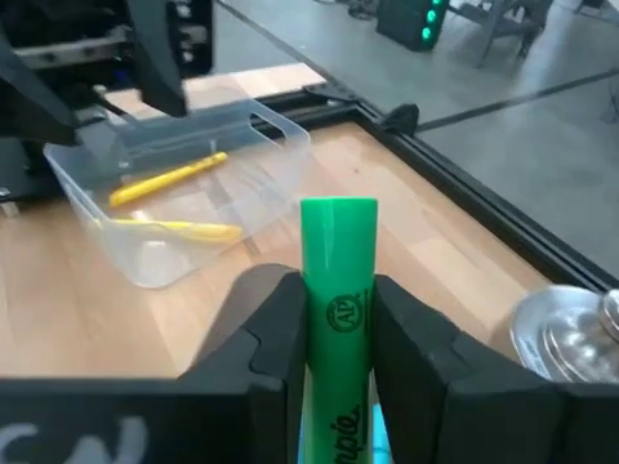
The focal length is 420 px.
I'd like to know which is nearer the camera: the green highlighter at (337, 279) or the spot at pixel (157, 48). The green highlighter at (337, 279).
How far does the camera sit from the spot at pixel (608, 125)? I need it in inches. 95.0 inches.
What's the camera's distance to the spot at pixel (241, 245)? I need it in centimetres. 38.9 centimetres.
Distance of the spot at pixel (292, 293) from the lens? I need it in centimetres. 9.1 centimetres.
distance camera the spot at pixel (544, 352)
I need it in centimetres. 30.4 centimetres.
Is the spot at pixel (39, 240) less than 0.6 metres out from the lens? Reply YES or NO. YES.
